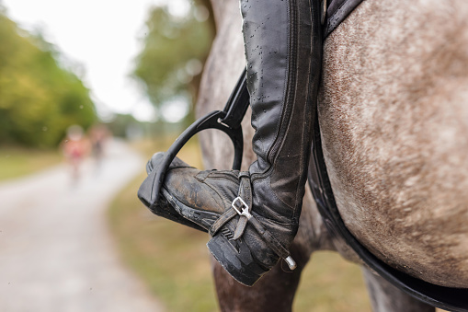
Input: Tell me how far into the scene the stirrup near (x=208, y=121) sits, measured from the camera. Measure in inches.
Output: Roughly 19.8 inches from the viewpoint.
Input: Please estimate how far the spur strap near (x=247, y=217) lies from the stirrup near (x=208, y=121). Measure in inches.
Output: Just about 4.9 inches.
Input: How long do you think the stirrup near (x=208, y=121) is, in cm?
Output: Approximately 17.1 centimetres.
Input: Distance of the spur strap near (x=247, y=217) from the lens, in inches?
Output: The camera is 17.4 inches from the spur strap near (x=247, y=217).
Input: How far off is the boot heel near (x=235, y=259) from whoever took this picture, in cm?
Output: Looks like 44.8 centimetres.
